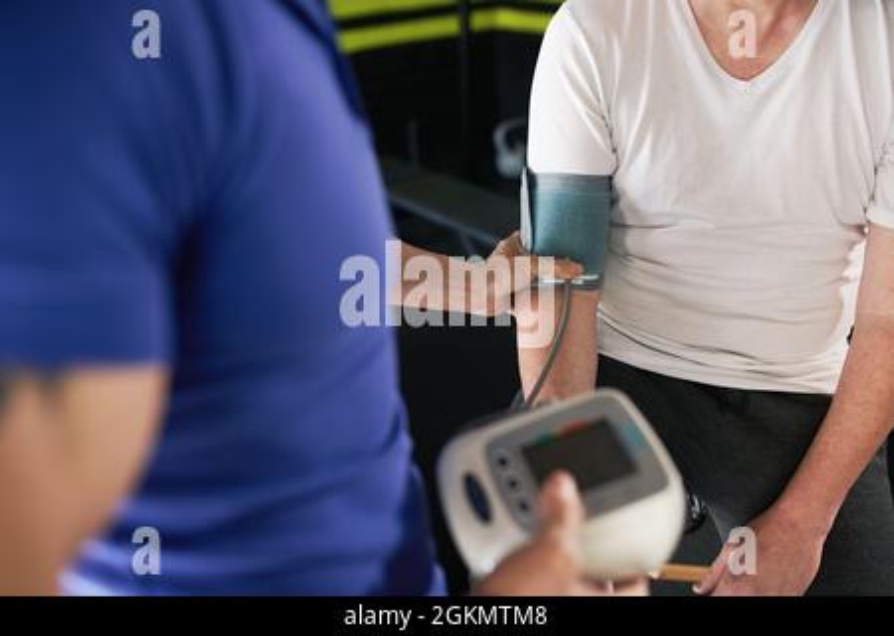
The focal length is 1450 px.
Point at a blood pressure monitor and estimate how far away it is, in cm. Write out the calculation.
Pixel: (596, 468)
Edge pixels: (440, 477), (684, 493)
Apparent span = sqrt((684 - 440)**2 + (493 - 477)**2) = 245 px
Physical span ~ 14.5 cm
Depth = focal length * physical span / apparent span = 1450 * 14.5 / 245 = 85.8 cm
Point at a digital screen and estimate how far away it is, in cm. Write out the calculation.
Pixel: (581, 456)
Edge pixels: (523, 456), (632, 460)
Apparent span = sqrt((632 - 523)**2 + (460 - 456)**2) = 109 px
Physical span ~ 6.5 cm
Depth = focal length * physical span / apparent span = 1450 * 6.5 / 109 = 86.5 cm
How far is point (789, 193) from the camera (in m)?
1.139
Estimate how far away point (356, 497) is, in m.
0.825
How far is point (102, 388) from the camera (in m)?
0.691
